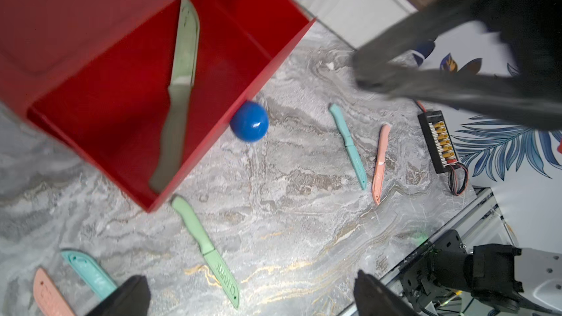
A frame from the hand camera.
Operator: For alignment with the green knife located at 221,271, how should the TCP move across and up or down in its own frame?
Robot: Left 4.5cm / down 18.4cm
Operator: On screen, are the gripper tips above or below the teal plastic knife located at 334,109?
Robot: Below
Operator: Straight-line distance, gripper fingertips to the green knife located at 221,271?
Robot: 24.4cm
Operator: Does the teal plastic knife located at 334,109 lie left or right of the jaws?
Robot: Right
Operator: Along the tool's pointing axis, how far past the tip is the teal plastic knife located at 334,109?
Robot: 37.6cm
